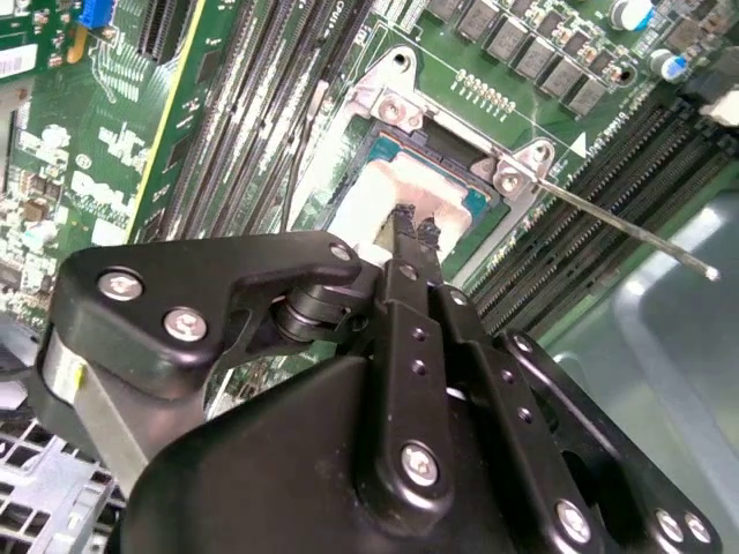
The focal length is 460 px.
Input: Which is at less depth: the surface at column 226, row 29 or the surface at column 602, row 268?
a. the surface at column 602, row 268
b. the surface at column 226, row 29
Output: b
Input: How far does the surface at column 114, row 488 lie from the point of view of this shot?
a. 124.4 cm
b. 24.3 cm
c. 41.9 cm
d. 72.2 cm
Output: b
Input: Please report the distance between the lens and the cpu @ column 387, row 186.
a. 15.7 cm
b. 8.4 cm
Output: a
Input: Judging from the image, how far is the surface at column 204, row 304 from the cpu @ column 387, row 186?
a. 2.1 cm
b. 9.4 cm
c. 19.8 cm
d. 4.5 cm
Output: b
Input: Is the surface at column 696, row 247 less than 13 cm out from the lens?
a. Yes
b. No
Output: b
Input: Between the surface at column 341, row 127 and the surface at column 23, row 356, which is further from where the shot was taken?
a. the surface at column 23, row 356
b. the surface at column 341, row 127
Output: a
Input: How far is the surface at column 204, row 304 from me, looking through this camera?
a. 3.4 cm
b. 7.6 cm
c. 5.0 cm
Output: b
